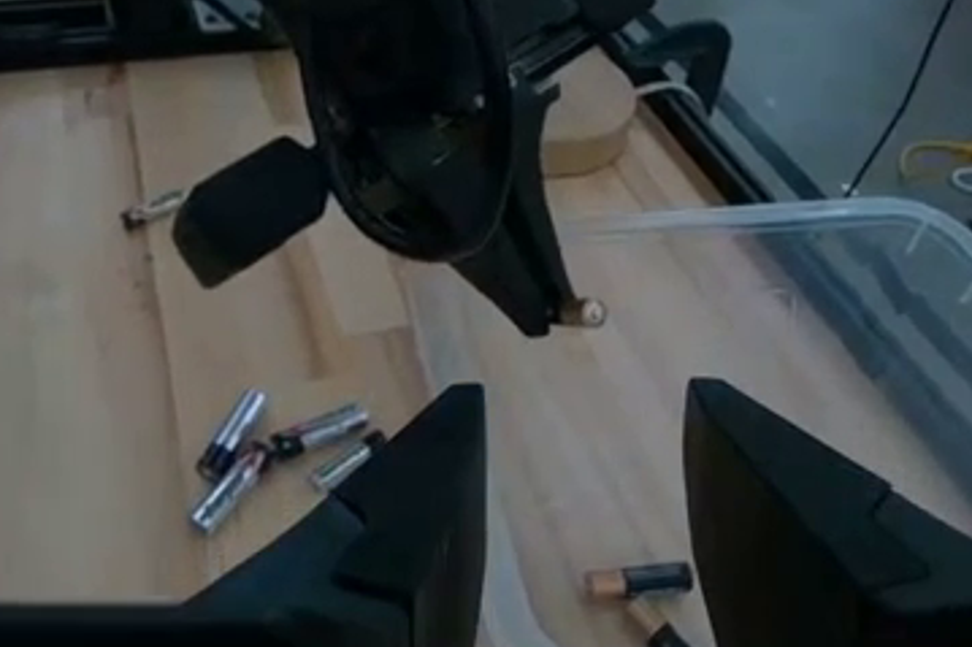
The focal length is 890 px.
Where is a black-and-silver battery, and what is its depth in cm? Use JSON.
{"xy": [247, 410], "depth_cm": 44.2}
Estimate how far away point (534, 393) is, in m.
0.48
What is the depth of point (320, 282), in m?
0.53
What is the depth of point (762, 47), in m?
2.62
